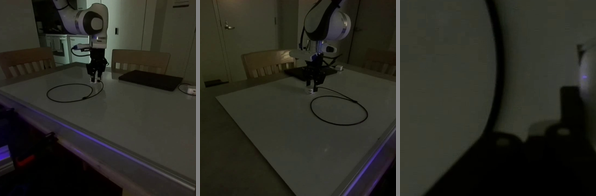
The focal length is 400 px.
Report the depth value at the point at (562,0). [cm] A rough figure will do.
About 17 cm
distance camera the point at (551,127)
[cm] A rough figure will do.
About 13 cm
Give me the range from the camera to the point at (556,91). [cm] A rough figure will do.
About 19 cm
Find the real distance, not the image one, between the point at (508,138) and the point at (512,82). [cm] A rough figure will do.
About 7 cm
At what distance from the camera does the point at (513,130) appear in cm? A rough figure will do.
About 20 cm
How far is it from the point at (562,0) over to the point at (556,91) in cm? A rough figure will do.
About 4 cm
